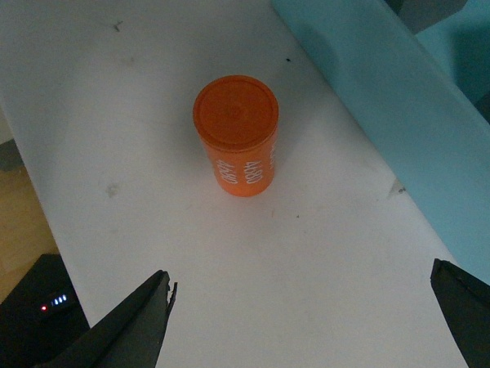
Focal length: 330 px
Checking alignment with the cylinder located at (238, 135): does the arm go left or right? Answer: left
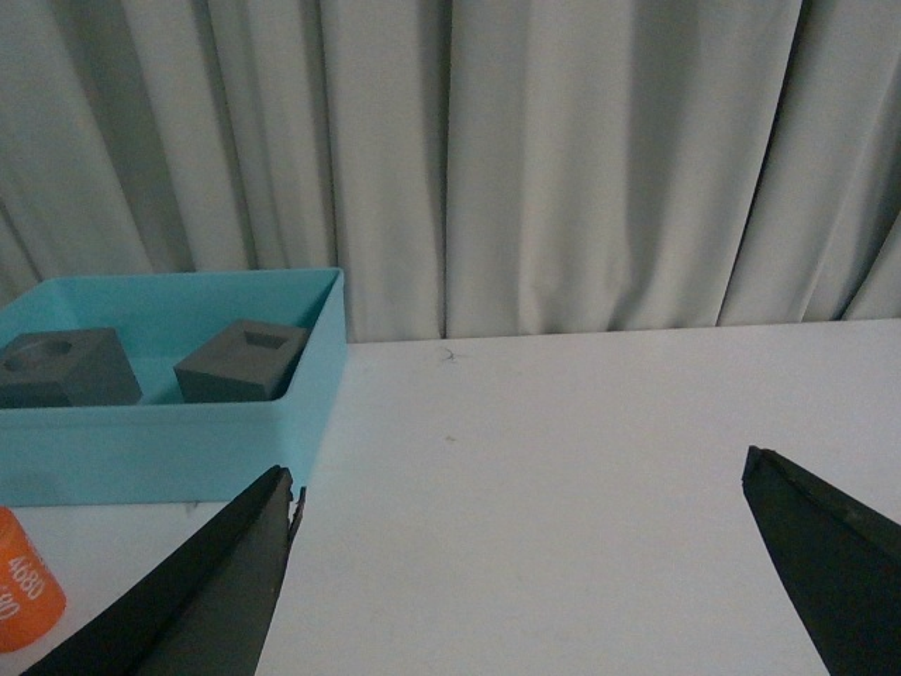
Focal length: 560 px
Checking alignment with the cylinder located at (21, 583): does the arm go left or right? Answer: left
